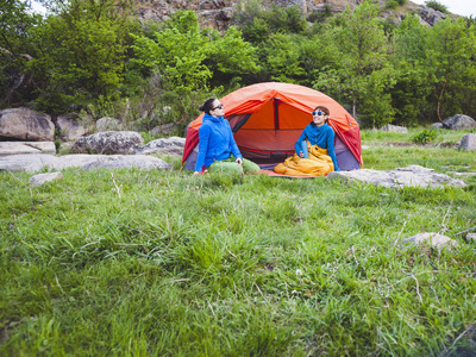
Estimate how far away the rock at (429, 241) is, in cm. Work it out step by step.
Opposite edges: (406, 238), (455, 246)
True span ≈ 34.4 cm
Span in the image = sqrt((455 - 406)^2 + (246 - 238)^2) = 50 px
Focal length ≈ 280 px
Distance from the camera = focal length * true span / span in the image = 280 * 34.4 / 50 = 192.6 cm
